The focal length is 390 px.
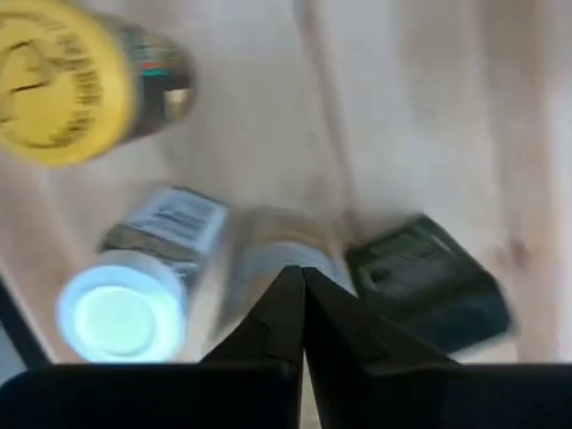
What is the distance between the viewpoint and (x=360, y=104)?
21.4cm

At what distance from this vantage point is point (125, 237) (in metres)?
0.147

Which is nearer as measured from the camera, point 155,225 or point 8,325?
point 155,225

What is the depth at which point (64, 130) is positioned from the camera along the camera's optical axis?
10.8 centimetres

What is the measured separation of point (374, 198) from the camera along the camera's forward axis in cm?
23.2

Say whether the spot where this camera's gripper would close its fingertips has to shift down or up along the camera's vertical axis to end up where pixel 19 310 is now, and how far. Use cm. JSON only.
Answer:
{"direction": "down", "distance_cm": 4.6}

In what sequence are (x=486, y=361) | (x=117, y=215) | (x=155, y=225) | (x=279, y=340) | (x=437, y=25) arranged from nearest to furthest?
(x=279, y=340), (x=155, y=225), (x=437, y=25), (x=117, y=215), (x=486, y=361)

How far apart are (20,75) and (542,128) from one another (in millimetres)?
247

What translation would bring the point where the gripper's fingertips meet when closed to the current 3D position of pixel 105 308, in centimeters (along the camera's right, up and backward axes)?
(-6.6, -1.3, -1.8)

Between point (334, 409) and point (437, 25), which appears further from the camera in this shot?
point (437, 25)

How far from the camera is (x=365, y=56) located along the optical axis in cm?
20.6

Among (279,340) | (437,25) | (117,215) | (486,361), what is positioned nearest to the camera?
(279,340)

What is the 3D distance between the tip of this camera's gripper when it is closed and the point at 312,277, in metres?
0.013

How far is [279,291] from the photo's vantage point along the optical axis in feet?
0.286

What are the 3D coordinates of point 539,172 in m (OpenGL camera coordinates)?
(0.146, 0.024, -0.229)

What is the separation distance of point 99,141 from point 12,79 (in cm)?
2.7

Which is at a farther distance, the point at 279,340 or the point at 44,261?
the point at 44,261

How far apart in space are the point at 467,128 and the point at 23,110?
0.211 m

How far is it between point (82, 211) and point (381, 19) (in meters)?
0.201

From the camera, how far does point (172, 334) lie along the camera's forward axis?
13.2 cm

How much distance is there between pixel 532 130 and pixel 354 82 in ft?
0.340

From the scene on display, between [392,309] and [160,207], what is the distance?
11.6 cm

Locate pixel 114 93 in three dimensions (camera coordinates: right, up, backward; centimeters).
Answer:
(-4.9, 3.5, -10.8)

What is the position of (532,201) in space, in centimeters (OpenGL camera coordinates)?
(14.6, 0.7, -23.5)

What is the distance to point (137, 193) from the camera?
0.742 feet

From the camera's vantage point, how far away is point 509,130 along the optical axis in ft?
0.725

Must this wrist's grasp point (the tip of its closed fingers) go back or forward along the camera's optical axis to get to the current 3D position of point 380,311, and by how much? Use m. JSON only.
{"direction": "forward", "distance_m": 0.067}
